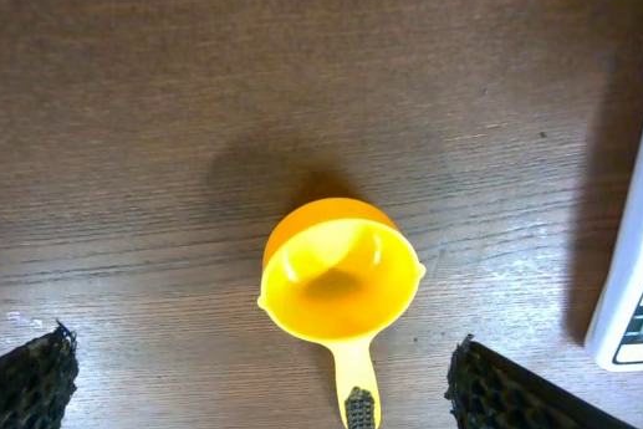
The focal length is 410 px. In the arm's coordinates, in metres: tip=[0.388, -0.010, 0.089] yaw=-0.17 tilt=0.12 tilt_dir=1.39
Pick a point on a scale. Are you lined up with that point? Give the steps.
Scale: at (626, 336)
Where the gripper would land: (267, 246)
Gap right in the image ≈ 0.171 m
Gap up in the image ≈ -0.052 m
Image right, in the arm's axes = (cos(yaw), sin(yaw)) = (cos(-0.17), sin(-0.17)) = (0.986, -0.169)
Image up, in the arm's axes = (-sin(yaw), cos(yaw)) = (0.169, 0.986)
Move = gap right · image right + gap up · image up = 0.171 · (0.986, -0.169) + (-0.052) · (0.169, 0.986) = (0.160, -0.080) m
Goal = tip + move = (0.388, -0.010) + (0.160, -0.080) = (0.548, -0.090) m
Distance to move = √(0.160² + (-0.080)²) = 0.179 m
Lined up (within 0.02 m)? 0.179 ≥ 0.02, so no
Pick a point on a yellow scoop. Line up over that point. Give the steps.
Yellow scoop: at (345, 270)
Where the gripper would land: (267, 246)
Gap right in the image ≈ 0.037 m
Gap up in the image ≈ -0.024 m
Image right, in the arm's axes = (cos(yaw), sin(yaw)) = (cos(-0.17), sin(-0.17)) = (0.986, -0.169)
Image up, in the arm's axes = (-sin(yaw), cos(yaw)) = (0.169, 0.986)
Move = gap right · image right + gap up · image up = 0.037 · (0.986, -0.169) + (-0.024) · (0.169, 0.986) = (0.032, -0.030) m
Goal = tip + move = (0.388, -0.010) + (0.032, -0.030) = (0.420, -0.040) m
Distance to move = √(0.032² + (-0.030)²) = 0.044 m
Lined up before moving (within 0.02 m)? 0.044 ≥ 0.02, so no
